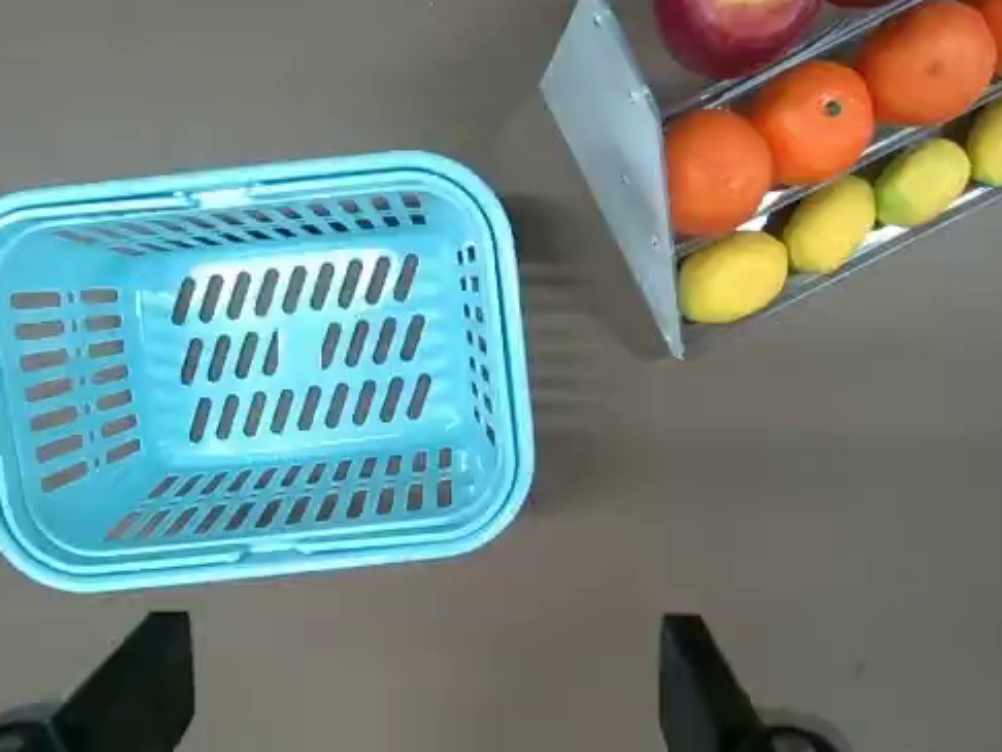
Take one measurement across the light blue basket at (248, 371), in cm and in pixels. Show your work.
Real size ≈ 23.1 cm
Opposite edges: (219, 172), (259, 576)
Size in pixels = sqrt((259 - 219)^2 + (576 - 172)^2) = 406 px
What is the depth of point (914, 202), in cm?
57.9
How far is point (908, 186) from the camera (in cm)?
57.7
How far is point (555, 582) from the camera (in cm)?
65.4
